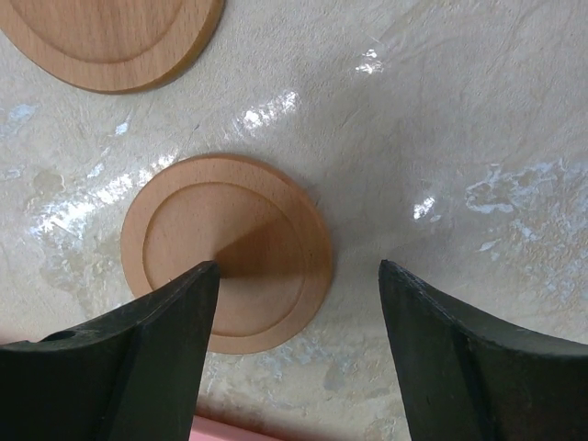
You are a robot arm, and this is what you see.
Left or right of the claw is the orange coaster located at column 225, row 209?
Left.
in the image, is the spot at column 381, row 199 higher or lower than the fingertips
Higher.
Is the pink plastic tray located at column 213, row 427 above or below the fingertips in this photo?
Below.
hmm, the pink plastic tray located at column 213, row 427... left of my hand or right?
Left.
